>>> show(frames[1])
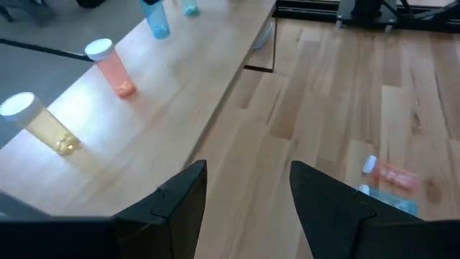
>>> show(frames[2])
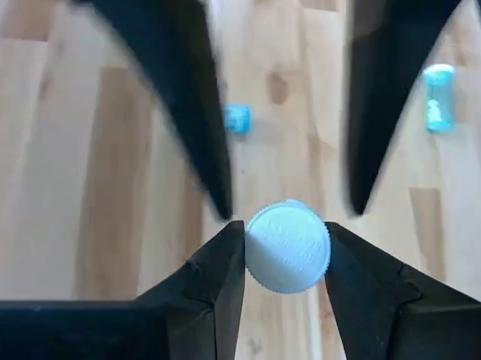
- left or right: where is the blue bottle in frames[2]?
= right
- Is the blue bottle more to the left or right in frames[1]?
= left
